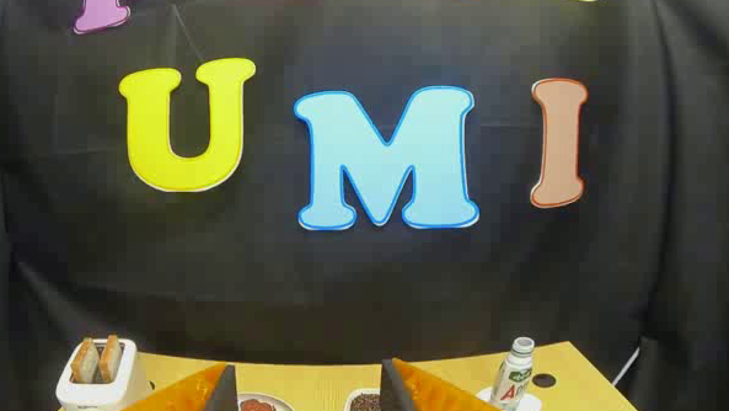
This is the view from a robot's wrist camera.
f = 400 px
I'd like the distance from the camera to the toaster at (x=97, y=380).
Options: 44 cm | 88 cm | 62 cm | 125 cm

44 cm

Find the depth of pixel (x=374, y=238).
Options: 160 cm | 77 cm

77 cm

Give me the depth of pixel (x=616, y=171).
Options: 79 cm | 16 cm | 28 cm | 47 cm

79 cm

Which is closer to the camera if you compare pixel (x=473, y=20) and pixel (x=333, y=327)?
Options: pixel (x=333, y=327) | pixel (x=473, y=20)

pixel (x=473, y=20)

